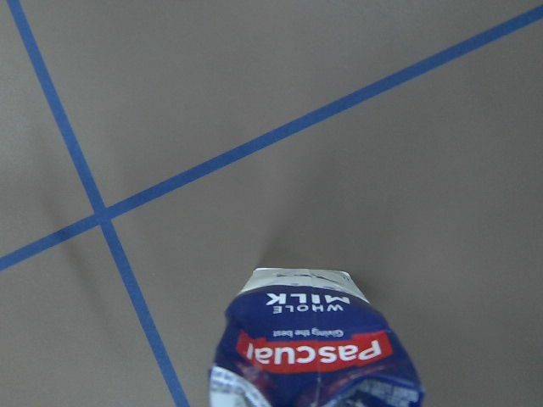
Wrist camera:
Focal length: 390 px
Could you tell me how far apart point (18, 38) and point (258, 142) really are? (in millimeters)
221
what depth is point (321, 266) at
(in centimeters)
30
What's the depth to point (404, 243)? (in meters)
0.30
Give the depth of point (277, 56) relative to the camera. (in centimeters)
32
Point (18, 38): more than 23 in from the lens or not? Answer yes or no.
No.
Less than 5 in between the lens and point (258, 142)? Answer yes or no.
No.
